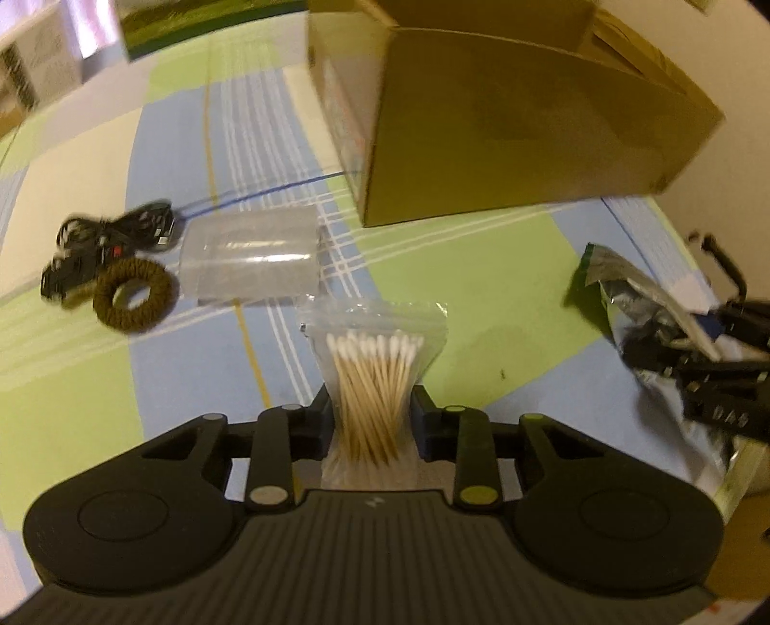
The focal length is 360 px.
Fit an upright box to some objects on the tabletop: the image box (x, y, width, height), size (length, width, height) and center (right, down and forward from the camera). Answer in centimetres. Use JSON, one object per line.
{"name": "brown hair tie", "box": [93, 258, 81, 75], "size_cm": [4.9, 3.9, 2.0], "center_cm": [-14.1, -0.8, 16.7]}
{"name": "clear plastic container", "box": [179, 205, 141, 98], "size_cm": [7.7, 5.0, 2.1], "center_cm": [-7.4, -3.2, 18.6]}
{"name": "black coiled cable", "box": [56, 200, 118, 52], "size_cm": [9.9, 2.8, 1.8], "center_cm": [-17.8, -5.1, 18.2]}

